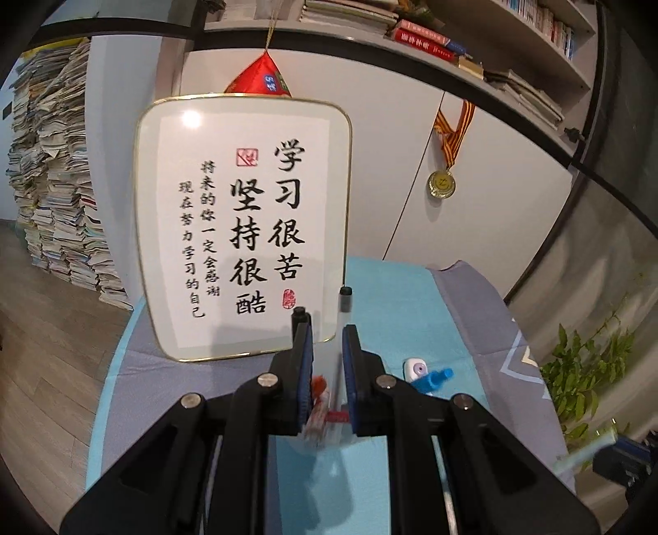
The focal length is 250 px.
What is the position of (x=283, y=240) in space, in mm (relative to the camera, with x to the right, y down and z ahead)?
(-42, -25, 218)

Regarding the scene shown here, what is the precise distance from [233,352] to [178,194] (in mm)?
156

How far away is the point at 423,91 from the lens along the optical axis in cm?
37.7

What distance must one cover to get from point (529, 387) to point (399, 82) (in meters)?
0.57

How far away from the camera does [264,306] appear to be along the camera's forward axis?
0.750ft

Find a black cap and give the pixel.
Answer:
[344,303]

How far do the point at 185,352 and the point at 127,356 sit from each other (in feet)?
0.24

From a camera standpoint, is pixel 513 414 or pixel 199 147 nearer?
pixel 199 147

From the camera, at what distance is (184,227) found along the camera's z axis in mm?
180

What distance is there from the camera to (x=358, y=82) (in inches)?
14.59

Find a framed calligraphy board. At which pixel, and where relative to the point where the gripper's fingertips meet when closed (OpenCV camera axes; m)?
(243, 222), offset (-0.073, -0.073, 0.069)

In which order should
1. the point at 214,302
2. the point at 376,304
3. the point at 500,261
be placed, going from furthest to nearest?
the point at 500,261
the point at 376,304
the point at 214,302

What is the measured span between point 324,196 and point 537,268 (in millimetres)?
899

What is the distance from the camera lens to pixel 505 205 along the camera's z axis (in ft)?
1.76

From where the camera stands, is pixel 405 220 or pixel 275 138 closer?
pixel 275 138

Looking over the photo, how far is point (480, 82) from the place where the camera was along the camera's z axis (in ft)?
1.17

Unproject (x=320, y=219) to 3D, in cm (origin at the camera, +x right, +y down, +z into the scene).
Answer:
(-0.9, -4.5, 22.6)

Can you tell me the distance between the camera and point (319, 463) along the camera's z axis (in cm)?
17.1

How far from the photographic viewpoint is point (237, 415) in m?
0.06
